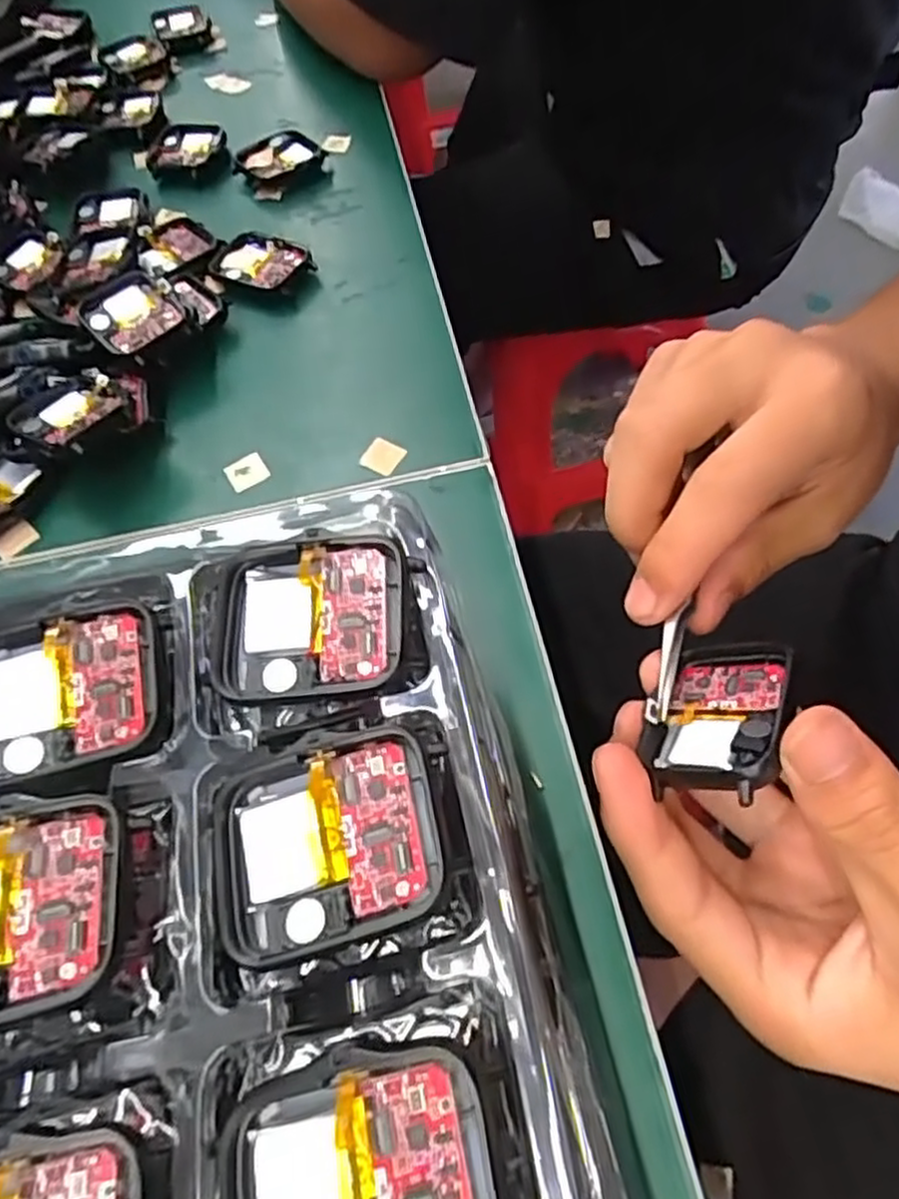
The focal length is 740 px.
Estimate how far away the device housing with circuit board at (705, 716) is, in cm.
19.0
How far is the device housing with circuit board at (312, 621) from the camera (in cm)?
16.7
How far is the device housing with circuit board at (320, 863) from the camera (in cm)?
14.4
